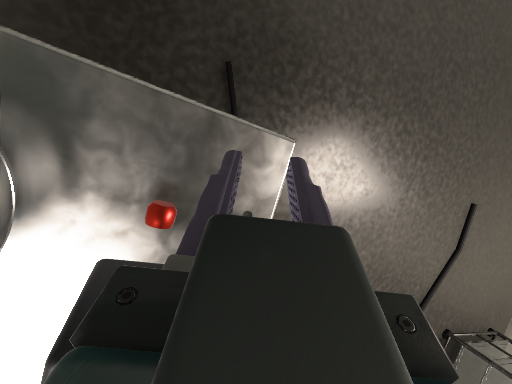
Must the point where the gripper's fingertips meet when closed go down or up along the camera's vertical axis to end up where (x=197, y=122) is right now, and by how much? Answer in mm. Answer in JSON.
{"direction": "up", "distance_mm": 111}

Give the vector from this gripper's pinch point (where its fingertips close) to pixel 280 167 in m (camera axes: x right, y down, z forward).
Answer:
(0.049, -0.035, 0.358)

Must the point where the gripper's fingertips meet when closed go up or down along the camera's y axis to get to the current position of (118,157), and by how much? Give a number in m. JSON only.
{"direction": "up", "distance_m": 0.040}

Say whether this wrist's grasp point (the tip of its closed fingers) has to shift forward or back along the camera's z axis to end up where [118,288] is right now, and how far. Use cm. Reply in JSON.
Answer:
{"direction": "back", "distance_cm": 11.0}

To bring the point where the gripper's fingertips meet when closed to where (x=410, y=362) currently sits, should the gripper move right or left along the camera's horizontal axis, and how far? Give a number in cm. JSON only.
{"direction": "right", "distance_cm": 2.6}

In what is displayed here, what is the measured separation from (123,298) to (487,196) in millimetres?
3479

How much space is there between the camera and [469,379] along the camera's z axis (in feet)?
9.27

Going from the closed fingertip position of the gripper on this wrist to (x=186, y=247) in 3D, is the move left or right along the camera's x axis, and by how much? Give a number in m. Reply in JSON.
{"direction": "left", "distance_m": 0.031}

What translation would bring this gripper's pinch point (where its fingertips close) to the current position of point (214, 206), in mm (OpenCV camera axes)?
(-25, 26, -63)

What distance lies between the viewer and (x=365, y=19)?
1.52 m

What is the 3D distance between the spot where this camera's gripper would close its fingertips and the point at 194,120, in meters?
0.32

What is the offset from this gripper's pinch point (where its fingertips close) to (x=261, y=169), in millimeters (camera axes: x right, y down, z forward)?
(6, -29, 342)

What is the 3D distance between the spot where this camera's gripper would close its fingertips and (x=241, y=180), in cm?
33.3

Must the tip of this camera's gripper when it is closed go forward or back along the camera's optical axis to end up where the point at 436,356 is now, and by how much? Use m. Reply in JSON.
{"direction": "back", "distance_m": 0.116}

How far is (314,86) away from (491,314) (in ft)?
13.00

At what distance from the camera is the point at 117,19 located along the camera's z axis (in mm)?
1056

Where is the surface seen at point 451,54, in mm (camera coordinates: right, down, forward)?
(1548, -1089, 1863)

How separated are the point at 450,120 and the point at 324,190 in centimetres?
137.0

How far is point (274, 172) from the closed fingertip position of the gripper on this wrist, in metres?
0.36

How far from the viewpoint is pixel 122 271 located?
0.06 meters
